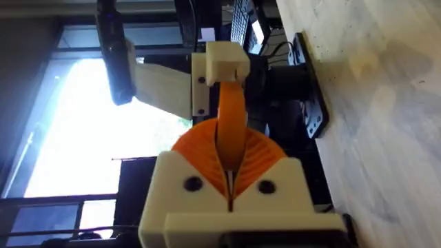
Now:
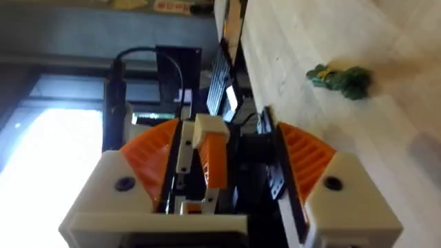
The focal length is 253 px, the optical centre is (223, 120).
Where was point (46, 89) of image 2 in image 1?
[73, 41]
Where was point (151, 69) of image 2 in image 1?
[170, 10]
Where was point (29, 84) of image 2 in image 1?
[55, 36]
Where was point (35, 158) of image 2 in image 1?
[74, 108]
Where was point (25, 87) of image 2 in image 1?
[52, 40]
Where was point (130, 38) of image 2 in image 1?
out of view
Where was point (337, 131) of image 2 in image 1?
[400, 50]
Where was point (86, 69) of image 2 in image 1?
hidden
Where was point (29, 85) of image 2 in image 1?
[55, 37]
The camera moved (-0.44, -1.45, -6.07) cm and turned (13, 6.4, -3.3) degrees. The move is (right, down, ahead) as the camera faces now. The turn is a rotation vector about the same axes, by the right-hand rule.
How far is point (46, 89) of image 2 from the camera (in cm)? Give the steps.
Same point in image 1: (73, 41)
Lens distortion: small
Without the rotation = (73, 41) rotated by (-13, -6.4, 3.3) degrees = (44, 88)
Disparity in x = 44 − 46 = -2 px, too small to triangulate
Depth ≈ 336.4 cm
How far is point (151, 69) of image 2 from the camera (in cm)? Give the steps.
Same point in image 1: (170, 10)
Lens distortion: small
Without the rotation = (170, 10) rotated by (-13, -6.4, 3.3) degrees = (149, 68)
Disparity in x = 149 − 151 = -2 px, too small to triangulate
Depth ≈ 387.4 cm
